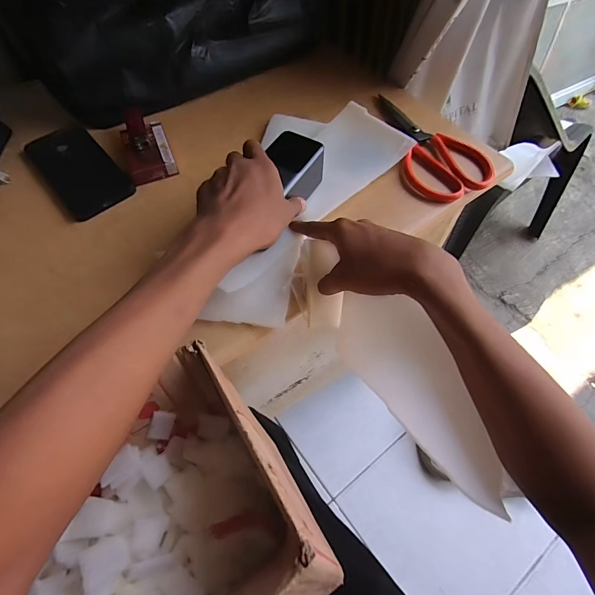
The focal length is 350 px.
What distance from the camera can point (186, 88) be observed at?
19.27 inches

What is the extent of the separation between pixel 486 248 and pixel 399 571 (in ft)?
3.42

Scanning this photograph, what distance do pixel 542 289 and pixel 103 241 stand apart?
1.36 m

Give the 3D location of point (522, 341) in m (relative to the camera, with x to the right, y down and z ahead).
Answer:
(0.737, 0.146, 1.147)

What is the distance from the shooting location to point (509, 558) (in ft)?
2.60

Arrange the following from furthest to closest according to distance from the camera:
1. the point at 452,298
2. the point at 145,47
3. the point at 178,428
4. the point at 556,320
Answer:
the point at 556,320, the point at 145,47, the point at 178,428, the point at 452,298

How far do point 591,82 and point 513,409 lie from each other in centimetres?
226.5

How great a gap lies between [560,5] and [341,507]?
193.1 cm

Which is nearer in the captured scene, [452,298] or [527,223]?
[452,298]

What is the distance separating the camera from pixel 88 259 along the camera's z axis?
393mm

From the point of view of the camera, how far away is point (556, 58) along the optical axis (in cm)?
153.2

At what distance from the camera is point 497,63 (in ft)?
1.73

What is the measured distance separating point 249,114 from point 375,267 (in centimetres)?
33.6

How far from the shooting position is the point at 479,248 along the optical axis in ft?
4.20

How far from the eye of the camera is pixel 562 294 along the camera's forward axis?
1215 mm

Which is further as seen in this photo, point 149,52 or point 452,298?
point 149,52

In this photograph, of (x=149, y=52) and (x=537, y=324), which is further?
(x=537, y=324)

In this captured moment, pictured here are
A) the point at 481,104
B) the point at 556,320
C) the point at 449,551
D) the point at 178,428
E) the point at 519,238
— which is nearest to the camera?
the point at 178,428

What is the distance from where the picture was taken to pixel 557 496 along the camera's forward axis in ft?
0.85

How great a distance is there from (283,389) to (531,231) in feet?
3.95

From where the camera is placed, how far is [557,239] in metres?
1.35

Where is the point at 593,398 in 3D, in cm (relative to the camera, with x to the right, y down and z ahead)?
(86.8, 29.5, 103.0)

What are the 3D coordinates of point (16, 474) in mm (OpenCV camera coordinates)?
(-123, 77, 153)
